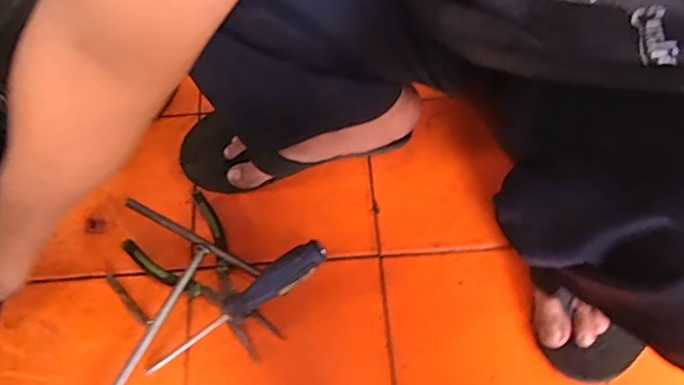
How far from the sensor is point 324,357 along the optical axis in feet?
1.766

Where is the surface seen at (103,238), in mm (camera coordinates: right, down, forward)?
(-259, 50, 592)

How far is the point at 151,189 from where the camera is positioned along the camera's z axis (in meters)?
0.617

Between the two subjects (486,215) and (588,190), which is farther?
(486,215)

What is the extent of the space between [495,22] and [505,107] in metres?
0.224

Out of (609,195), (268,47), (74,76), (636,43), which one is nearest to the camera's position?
(609,195)

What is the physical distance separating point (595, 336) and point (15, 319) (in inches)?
22.57

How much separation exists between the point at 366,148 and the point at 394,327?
19.6 cm

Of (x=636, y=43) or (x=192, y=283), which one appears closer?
(x=636, y=43)

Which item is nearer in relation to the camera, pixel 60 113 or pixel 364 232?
pixel 60 113

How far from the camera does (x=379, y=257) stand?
584mm

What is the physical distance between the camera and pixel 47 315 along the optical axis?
556 mm

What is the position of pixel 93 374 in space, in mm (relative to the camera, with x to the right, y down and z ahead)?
(-240, 176, 528)

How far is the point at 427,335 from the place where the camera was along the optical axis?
54.8cm

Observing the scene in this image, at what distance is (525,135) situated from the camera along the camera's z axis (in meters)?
0.528

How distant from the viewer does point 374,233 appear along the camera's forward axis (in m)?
0.597

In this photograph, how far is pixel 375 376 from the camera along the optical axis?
530 millimetres

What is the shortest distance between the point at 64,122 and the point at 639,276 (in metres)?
0.325

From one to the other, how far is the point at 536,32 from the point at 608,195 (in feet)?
0.372

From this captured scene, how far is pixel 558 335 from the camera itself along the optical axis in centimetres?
52.2

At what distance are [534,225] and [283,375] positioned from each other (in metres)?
0.341

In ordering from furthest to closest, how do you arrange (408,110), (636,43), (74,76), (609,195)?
(408,110) → (74,76) → (636,43) → (609,195)

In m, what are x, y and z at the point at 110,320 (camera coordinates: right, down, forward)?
(-0.232, 0.128, 0.550)
